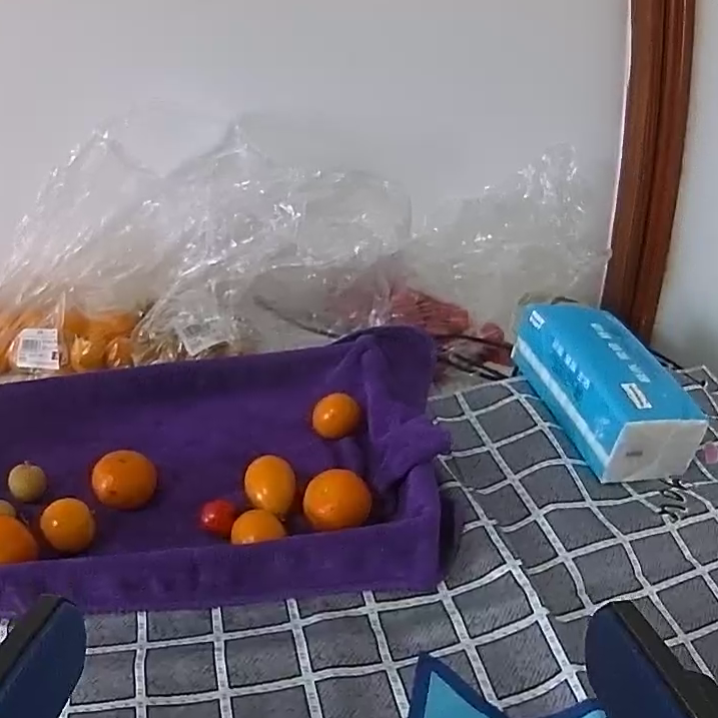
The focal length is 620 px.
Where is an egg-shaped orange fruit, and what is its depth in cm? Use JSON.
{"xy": [337, 500], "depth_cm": 35.4}
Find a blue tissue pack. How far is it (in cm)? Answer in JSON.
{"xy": [616, 401], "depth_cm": 37.9}
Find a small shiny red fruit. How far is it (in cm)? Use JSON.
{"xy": [221, 514], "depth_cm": 35.8}
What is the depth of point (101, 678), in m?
0.29
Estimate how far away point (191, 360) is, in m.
0.48
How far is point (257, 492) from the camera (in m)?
0.37
